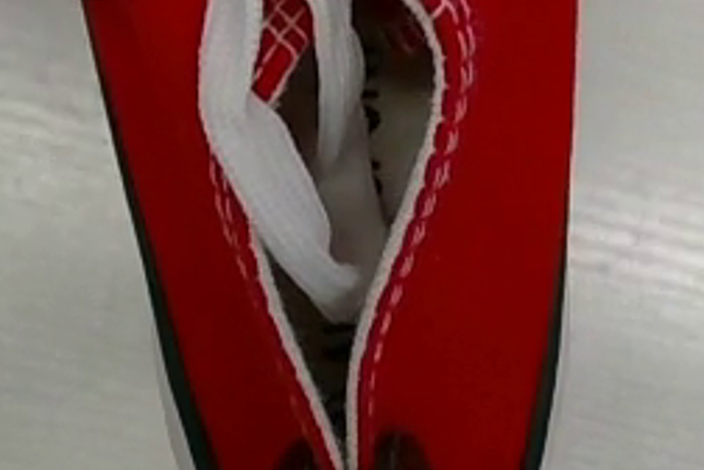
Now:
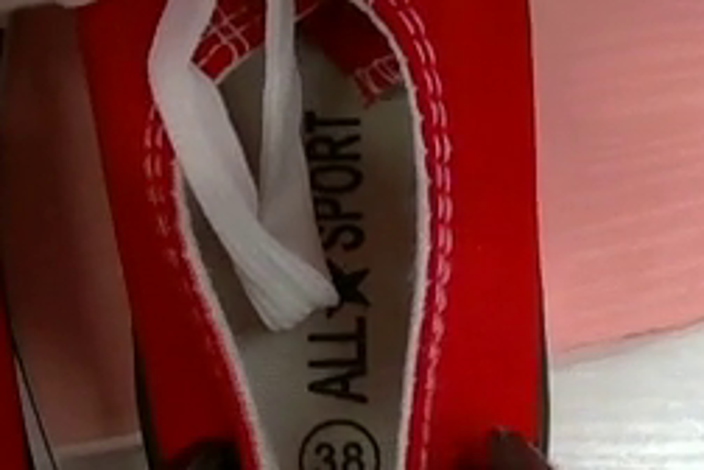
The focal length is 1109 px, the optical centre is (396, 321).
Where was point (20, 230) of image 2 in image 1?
out of view
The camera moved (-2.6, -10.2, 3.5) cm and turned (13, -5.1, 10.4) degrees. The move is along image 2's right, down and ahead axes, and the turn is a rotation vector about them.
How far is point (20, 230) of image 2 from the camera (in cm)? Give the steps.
Same point in image 1: out of view, so can't triangulate
Estimated depth: about 19.9 cm
